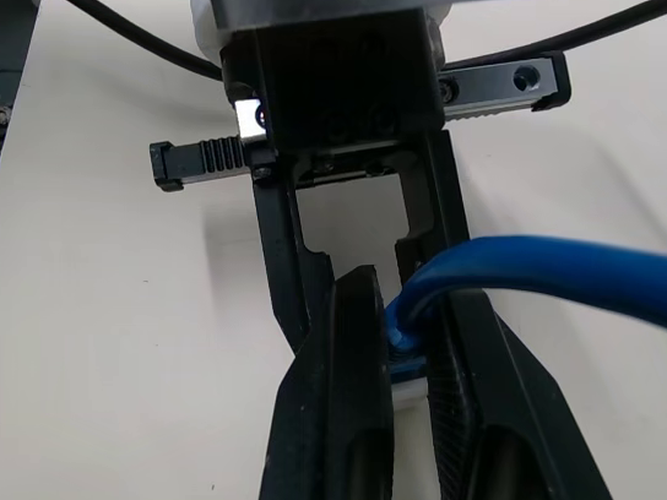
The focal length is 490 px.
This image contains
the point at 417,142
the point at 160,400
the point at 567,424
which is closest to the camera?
the point at 567,424

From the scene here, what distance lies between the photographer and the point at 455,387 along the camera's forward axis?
0.067 metres

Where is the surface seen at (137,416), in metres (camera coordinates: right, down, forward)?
(-0.059, 0.050, 0.149)

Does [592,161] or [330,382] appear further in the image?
[592,161]

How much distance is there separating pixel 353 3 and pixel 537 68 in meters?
0.074

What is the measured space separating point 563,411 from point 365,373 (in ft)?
0.087

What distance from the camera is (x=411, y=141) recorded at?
0.107 m

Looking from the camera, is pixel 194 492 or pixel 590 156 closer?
pixel 194 492

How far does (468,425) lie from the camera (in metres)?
0.062

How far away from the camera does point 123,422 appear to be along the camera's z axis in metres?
0.148

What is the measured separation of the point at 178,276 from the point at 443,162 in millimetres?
102

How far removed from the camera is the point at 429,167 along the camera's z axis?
11.2cm

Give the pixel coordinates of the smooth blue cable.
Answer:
[575,273]

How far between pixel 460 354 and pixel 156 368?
0.117m

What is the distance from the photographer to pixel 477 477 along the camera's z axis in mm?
63

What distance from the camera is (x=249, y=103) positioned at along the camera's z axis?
11.0cm

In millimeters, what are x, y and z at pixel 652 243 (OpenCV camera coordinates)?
(121, -3, 178)

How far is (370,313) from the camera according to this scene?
0.075 metres
